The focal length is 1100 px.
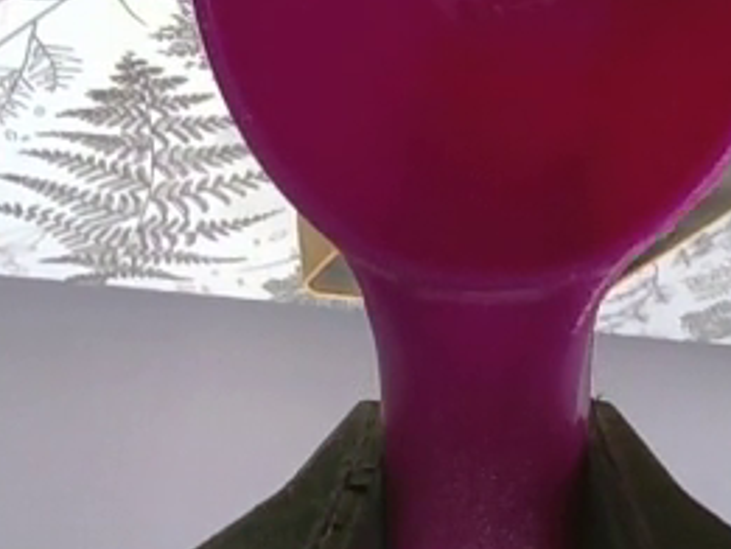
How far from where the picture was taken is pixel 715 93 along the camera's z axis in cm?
9.7

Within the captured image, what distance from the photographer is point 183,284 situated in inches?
18.72

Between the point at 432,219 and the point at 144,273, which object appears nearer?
the point at 432,219

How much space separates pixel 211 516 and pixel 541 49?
428mm

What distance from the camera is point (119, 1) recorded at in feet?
1.002

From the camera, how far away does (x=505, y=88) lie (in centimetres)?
10.0

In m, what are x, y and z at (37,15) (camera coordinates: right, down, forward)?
(-0.087, -0.070, 0.307)

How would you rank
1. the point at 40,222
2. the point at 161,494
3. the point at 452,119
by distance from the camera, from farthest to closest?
the point at 161,494
the point at 40,222
the point at 452,119

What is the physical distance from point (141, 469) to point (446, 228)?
0.411 metres

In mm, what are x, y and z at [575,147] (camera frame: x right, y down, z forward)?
(19, -12, 100)

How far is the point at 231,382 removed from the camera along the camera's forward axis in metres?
0.528

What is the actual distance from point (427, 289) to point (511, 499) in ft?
0.083

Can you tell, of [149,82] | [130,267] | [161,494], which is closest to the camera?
[149,82]

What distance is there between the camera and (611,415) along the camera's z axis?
12.7 centimetres

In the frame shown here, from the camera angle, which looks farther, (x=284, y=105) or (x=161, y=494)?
(x=161, y=494)

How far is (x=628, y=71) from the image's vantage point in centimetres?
9.7

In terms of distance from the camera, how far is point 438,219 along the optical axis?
104mm

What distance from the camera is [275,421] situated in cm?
53.0

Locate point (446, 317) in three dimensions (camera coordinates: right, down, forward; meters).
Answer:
(0.008, 0.004, 0.109)

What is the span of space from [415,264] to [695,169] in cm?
2.8

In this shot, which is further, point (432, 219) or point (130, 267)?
point (130, 267)

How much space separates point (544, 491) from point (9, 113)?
0.275 m
